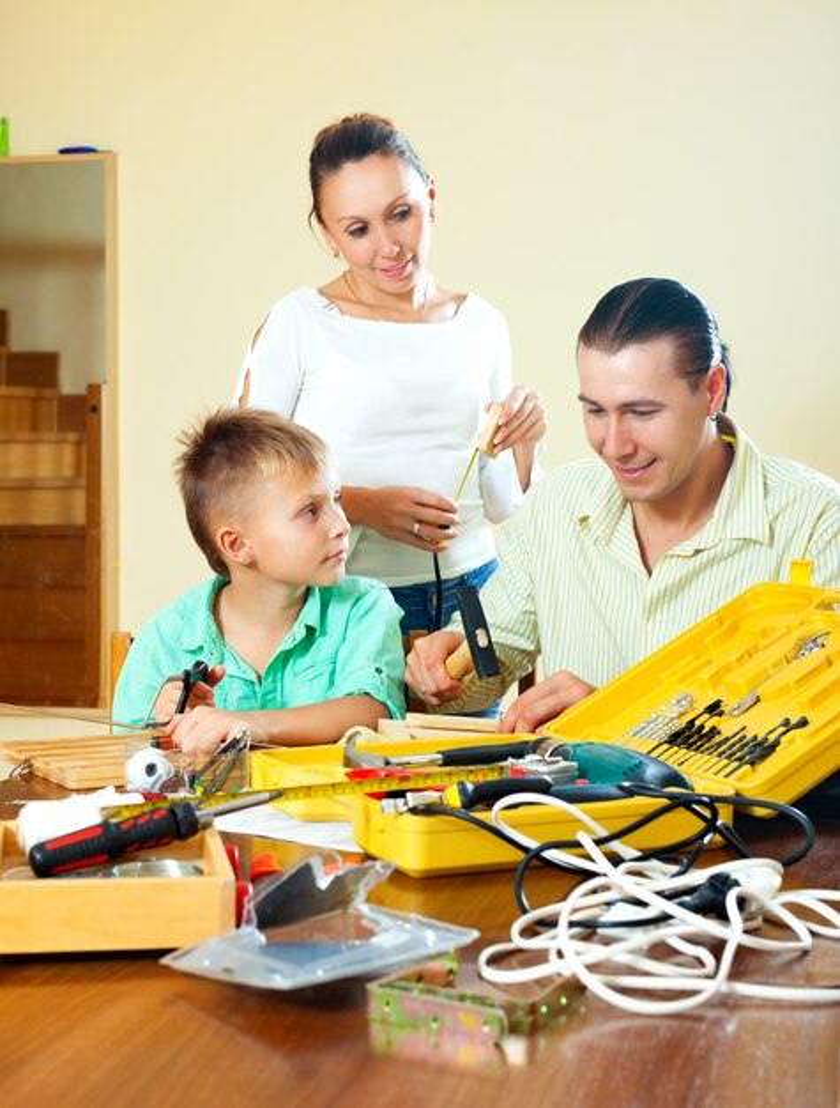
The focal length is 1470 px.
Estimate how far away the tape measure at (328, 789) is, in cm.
116.1
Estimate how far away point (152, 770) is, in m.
1.385
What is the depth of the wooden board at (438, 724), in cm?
161.0
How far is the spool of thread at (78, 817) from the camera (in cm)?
101.6
